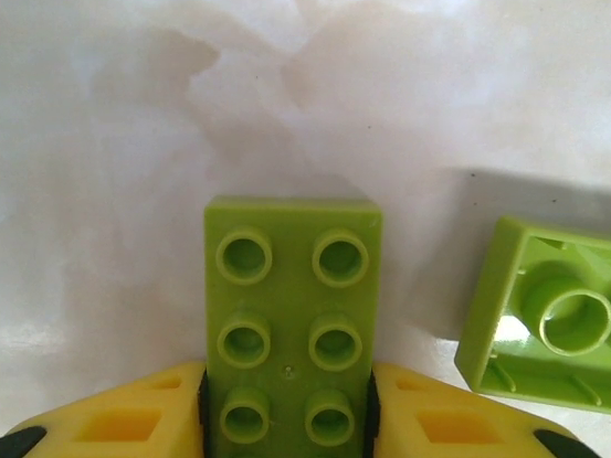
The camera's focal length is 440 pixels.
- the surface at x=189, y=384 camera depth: 78 mm
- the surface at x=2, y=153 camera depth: 79 mm
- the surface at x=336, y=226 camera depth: 73 mm
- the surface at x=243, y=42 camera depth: 76 mm
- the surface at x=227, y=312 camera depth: 76 mm
